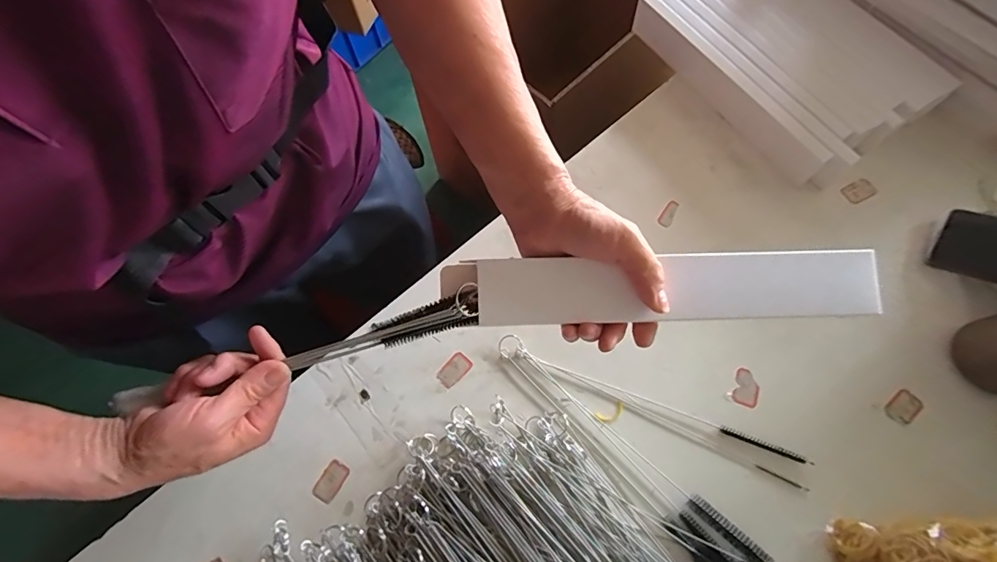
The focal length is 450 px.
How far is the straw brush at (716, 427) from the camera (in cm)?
45.7
